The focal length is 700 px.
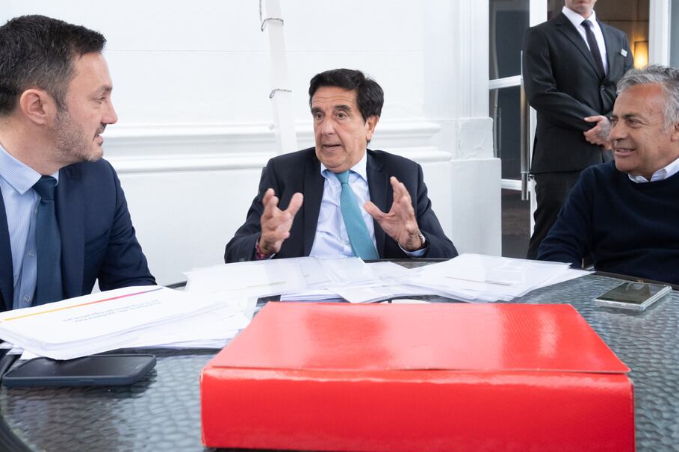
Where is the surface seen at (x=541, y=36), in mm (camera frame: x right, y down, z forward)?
(987, -927, 3482)

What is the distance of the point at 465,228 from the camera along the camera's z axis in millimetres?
4056

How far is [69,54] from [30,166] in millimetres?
261

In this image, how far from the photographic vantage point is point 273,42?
2603mm

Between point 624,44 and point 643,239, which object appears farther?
point 624,44

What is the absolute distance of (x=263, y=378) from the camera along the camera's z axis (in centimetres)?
64

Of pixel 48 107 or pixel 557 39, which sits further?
pixel 557 39

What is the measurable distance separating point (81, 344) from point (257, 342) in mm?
360

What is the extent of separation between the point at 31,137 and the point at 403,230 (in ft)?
3.19

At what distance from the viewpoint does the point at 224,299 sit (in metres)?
1.23

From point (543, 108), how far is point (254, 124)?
140 centimetres

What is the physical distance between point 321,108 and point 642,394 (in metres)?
1.76

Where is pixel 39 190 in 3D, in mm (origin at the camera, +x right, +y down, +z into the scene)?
(-642, -75, 1480)

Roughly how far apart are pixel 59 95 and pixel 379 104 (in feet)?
4.16

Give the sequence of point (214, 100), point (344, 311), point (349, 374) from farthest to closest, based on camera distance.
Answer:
point (214, 100) → point (344, 311) → point (349, 374)

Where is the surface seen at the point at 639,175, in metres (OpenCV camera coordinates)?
(0.91, -0.15, 2.17)

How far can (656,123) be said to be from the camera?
2.13 meters

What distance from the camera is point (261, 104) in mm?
3247

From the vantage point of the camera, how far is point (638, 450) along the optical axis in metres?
0.69

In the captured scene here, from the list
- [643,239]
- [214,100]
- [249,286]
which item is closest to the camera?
[249,286]

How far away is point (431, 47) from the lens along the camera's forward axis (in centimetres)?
399

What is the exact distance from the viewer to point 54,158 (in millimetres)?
1519

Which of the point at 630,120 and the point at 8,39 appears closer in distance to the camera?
the point at 8,39
